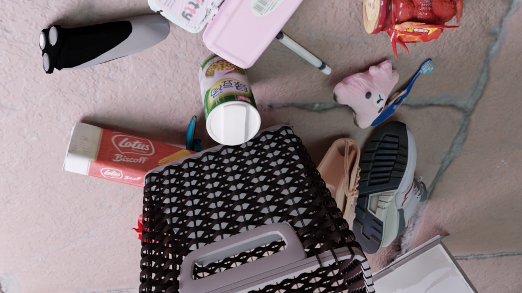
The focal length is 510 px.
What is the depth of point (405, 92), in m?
0.770
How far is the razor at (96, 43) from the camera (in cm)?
61.5
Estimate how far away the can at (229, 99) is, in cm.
66.3
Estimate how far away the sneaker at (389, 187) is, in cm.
87.9
